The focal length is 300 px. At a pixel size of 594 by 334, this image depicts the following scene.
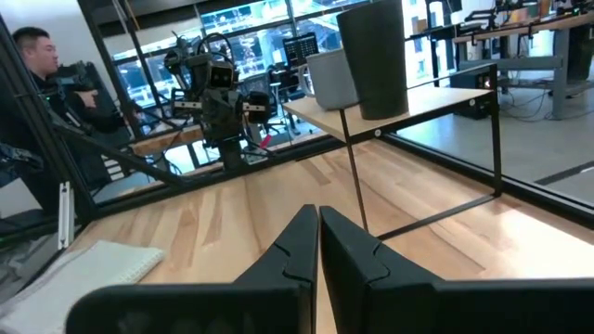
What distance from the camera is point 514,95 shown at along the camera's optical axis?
344.5 cm

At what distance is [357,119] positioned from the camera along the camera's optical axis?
1.327ft

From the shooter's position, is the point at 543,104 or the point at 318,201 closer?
the point at 318,201

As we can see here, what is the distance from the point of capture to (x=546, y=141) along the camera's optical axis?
2.38 m

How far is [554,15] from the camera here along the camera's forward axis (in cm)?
275.0

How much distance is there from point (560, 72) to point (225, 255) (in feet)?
11.60

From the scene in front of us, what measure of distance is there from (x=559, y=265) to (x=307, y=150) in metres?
0.56

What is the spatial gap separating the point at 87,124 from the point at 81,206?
1247 mm

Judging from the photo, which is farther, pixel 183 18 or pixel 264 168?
pixel 183 18

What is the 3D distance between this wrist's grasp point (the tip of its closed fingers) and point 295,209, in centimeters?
41.6

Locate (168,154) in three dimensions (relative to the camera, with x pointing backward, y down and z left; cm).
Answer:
(-177.8, -6.5, 74.7)

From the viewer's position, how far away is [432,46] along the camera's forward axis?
171.49 inches

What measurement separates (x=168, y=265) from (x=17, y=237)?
52.2 centimetres

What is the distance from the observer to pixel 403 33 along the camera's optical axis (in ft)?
1.13

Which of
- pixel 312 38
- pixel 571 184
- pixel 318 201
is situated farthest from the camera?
pixel 312 38

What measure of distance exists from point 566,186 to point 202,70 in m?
2.18

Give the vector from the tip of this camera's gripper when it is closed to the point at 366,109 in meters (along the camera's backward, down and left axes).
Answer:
(-0.272, -0.090, -0.079)

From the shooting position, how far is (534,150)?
2284 millimetres

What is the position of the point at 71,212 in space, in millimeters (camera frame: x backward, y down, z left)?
(-643, 102, 482)

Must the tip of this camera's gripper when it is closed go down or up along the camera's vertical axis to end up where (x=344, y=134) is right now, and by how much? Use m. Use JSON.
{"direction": "up", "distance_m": 0.055}

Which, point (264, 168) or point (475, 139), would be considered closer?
point (264, 168)

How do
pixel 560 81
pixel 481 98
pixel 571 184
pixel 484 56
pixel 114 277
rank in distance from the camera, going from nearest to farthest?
pixel 481 98, pixel 114 277, pixel 571 184, pixel 560 81, pixel 484 56

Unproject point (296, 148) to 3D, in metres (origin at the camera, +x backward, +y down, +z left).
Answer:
(-0.804, -0.044, -0.003)

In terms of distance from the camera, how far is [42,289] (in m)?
0.44

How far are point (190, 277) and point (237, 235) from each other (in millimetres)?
100

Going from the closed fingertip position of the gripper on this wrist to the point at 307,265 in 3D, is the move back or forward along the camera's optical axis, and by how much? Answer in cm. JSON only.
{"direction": "back", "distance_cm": 4.5}

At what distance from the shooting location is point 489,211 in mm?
388
